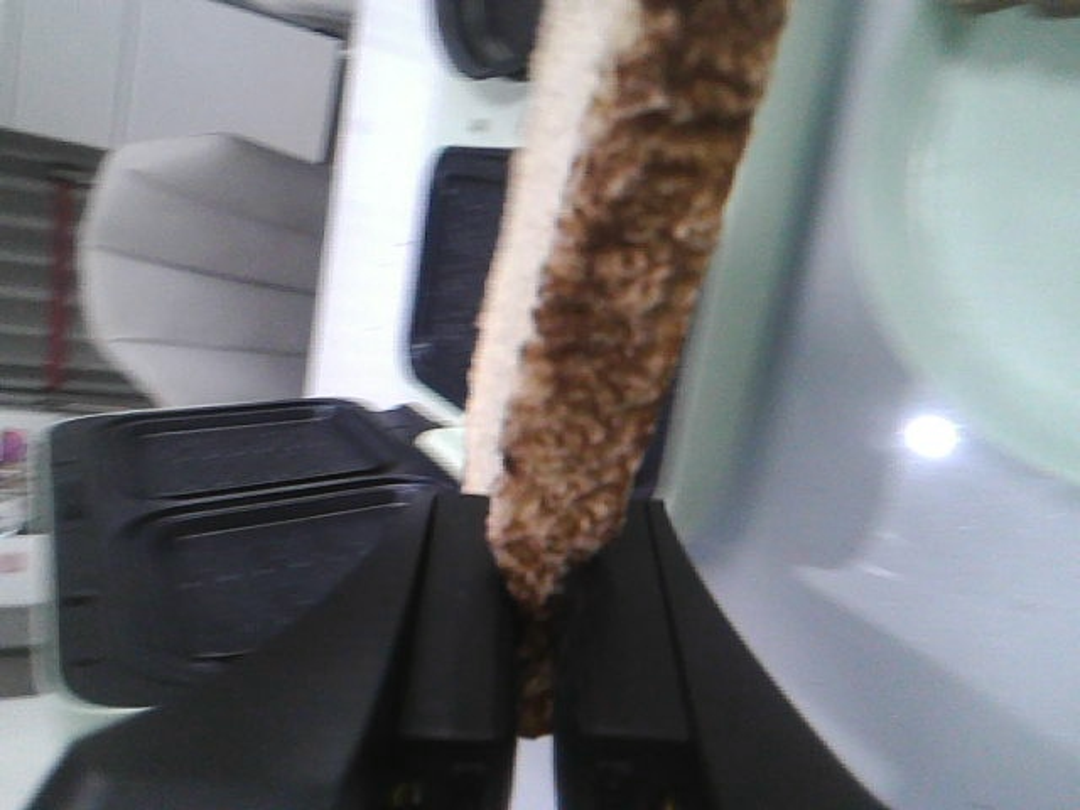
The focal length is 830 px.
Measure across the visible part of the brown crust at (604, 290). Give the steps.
Real span: about 1.5 cm
Edges: (544, 272), (689, 317)
Span in the image = sqrt((689 - 544)^2 + (317 - 272)^2) = 152 px
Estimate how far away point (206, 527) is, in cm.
32.2
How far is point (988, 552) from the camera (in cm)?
25.3
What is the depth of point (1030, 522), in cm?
24.3
